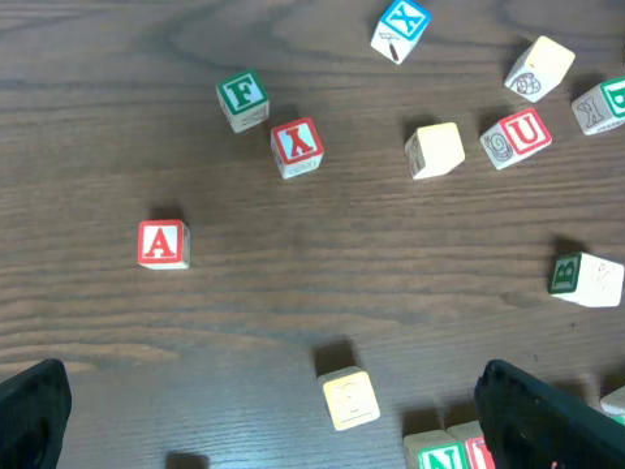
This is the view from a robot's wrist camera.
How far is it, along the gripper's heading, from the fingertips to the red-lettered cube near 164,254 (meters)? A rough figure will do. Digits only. 0.18
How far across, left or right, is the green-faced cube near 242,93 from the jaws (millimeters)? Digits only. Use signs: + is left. +19
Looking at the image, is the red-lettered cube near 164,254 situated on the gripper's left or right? left
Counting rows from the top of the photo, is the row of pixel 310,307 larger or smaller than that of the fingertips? smaller
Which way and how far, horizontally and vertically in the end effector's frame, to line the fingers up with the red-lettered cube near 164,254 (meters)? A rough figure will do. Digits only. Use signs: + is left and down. (+0.07, +0.07)
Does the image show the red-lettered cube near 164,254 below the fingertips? no
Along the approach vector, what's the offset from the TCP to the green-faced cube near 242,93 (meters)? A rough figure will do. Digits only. 0.25
